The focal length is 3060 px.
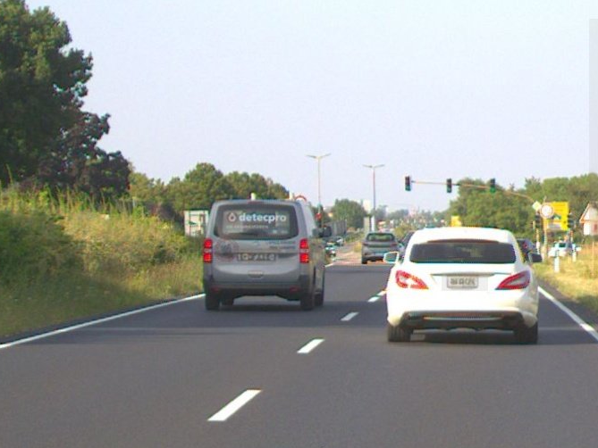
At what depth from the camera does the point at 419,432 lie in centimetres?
2187

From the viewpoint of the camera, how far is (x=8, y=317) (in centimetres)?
4097

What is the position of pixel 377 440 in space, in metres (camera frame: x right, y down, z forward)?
(0.53, 1.47, 20.90)

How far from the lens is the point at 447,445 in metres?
20.6

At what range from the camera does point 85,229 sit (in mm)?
56854

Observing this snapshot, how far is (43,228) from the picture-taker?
176ft

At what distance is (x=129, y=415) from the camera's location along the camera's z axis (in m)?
23.8

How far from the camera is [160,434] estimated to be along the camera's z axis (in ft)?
70.8

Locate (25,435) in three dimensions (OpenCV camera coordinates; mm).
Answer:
(-1896, 1462, 21433)

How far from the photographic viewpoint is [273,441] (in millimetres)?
20641

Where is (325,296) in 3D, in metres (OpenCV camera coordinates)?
(0.44, 1.21, 51.17)

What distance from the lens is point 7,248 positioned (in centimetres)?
5040
